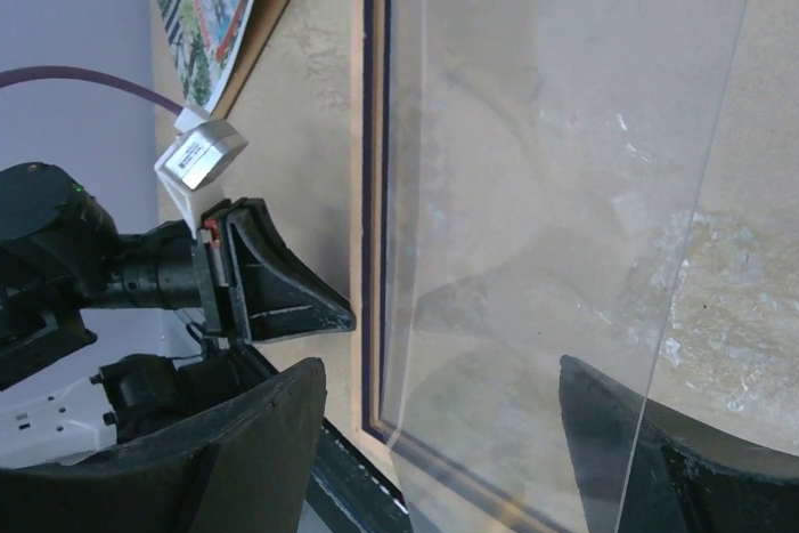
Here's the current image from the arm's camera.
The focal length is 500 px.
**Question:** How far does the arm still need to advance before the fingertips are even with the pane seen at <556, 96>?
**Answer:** 16.8 centimetres.

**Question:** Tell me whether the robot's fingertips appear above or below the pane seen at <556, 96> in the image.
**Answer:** Below.

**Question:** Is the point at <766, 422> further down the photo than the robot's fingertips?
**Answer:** Yes.

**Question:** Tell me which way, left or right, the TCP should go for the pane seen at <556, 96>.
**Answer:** Right.

